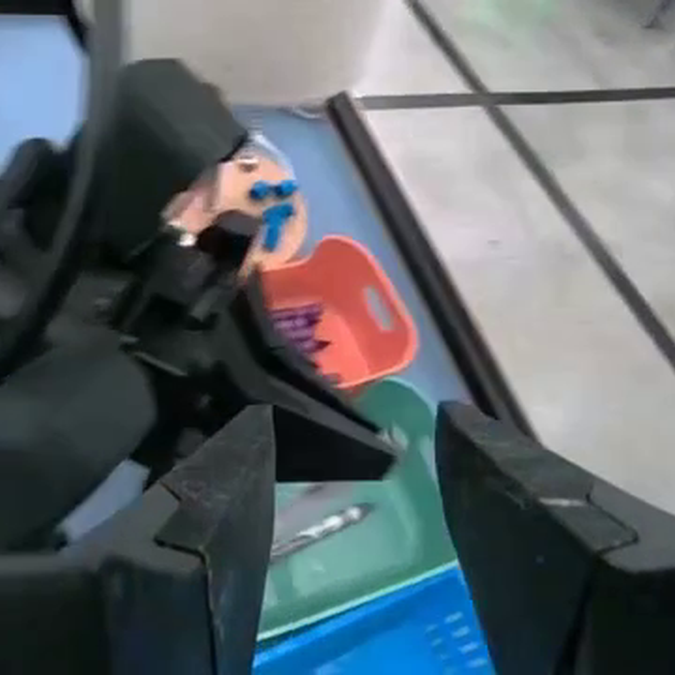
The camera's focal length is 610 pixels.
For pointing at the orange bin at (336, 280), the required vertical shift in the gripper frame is down.
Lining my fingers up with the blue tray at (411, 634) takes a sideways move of 5.3 centimeters to the right.
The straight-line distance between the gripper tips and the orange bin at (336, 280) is 30.4 centimeters.
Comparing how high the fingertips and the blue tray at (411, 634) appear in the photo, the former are higher.
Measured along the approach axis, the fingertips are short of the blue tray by 14.7 centimeters.
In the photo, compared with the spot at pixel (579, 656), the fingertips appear higher.
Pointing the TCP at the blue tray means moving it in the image down.
